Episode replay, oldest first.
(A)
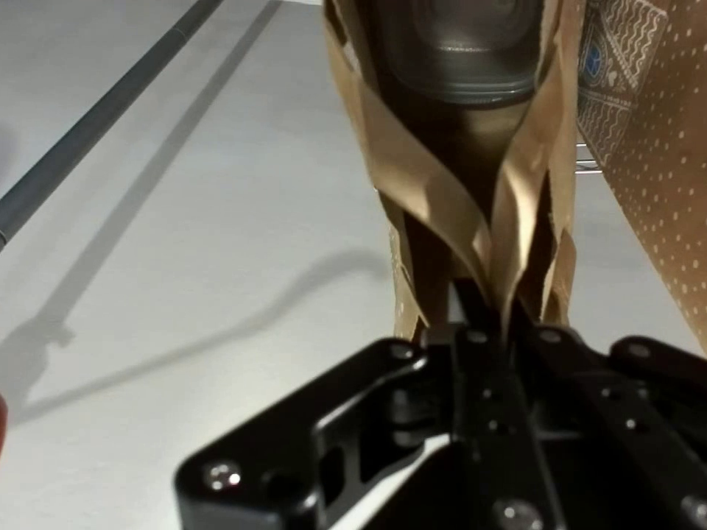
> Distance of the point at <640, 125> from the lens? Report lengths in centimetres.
Approx. 33.0 centimeters.
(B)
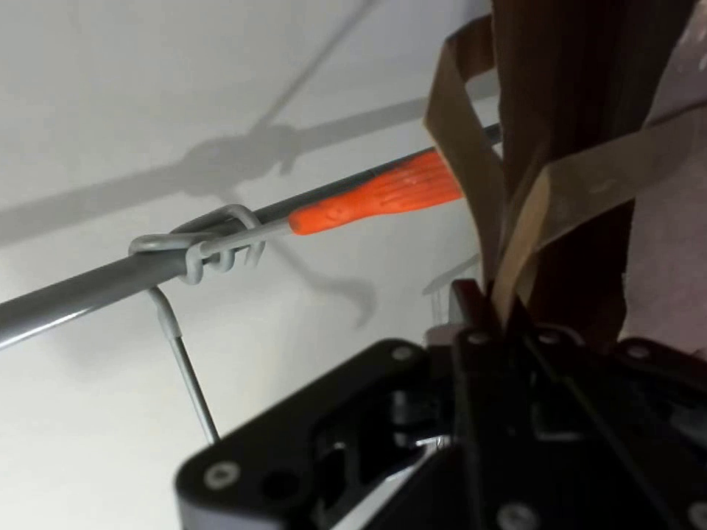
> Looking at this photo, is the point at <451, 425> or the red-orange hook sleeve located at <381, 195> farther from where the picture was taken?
The red-orange hook sleeve located at <381, 195>.
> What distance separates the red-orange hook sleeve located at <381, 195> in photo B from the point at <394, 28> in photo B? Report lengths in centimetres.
Approx. 56.6 centimeters.
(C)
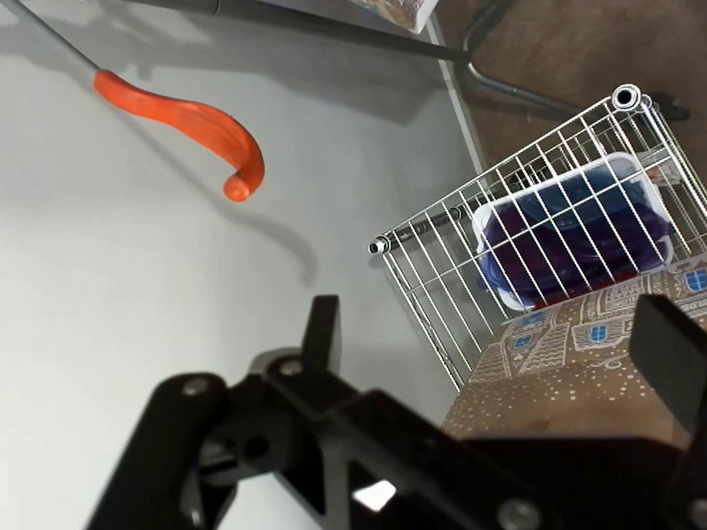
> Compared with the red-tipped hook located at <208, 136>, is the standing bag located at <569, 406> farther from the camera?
Yes.
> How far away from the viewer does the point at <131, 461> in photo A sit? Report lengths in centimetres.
Approx. 50.3 centimeters.
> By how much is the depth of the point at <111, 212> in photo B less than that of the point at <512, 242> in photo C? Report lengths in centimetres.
31.7 centimeters.
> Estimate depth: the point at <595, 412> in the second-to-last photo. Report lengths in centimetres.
Approx. 9.1 centimeters.
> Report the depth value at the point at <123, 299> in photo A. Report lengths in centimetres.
Approx. 64.0 centimeters.
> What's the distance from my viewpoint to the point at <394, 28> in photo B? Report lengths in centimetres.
Approx. 73.7 centimeters.
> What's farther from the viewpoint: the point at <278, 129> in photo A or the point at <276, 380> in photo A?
The point at <278, 129> in photo A.
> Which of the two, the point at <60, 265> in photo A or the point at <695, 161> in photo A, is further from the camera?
The point at <60, 265> in photo A.
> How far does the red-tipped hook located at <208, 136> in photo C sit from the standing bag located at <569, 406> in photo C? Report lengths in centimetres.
Approx. 36.7 centimeters.
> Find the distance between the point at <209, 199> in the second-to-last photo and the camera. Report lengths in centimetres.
Approx. 61.5 centimeters.
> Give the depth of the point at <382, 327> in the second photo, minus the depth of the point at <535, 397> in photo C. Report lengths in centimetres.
49.2 centimeters.
